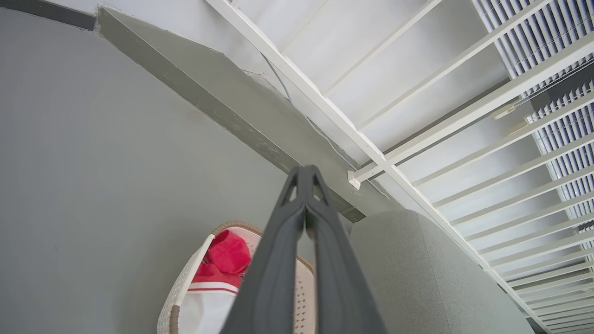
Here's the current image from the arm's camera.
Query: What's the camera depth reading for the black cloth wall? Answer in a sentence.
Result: No black cloth wall in view, so I can't say.
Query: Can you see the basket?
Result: yes
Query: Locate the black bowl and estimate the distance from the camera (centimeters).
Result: There isn't a black bowl in this view.
